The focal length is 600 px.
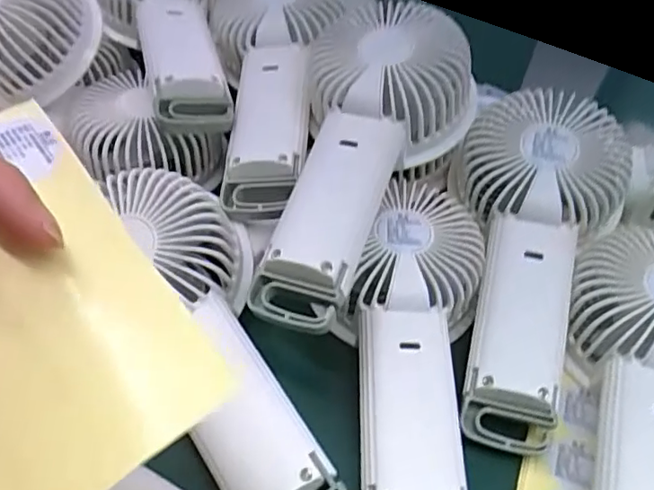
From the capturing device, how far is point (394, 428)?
9.23 inches

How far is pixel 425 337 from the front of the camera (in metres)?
0.255

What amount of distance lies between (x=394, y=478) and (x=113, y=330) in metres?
0.120

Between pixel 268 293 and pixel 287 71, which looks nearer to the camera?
pixel 268 293

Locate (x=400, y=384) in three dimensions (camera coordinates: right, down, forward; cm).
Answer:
(3.0, 5.8, 24.6)

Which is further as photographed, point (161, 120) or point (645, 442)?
point (161, 120)

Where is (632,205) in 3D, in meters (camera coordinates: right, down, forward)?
(0.166, -0.021, 0.323)

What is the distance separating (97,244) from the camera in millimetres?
162

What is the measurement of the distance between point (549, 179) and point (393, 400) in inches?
4.98

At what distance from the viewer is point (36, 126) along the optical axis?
0.176 m

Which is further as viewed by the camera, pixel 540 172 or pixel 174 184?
pixel 540 172

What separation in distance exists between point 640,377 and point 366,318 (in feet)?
0.379

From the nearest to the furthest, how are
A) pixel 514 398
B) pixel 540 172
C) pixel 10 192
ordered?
1. pixel 10 192
2. pixel 514 398
3. pixel 540 172

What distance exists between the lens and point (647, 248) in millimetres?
274

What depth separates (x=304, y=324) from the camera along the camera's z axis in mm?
244

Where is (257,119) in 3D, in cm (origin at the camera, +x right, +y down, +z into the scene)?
(-4.7, -8.5, 40.3)

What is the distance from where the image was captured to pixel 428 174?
32.5 cm

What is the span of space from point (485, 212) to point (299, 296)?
0.110 m

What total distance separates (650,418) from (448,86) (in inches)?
6.39

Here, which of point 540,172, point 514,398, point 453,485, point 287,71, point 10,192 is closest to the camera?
point 10,192

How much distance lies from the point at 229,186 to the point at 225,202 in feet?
0.036

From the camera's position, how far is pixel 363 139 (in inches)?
10.59

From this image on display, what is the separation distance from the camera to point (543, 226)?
0.898ft
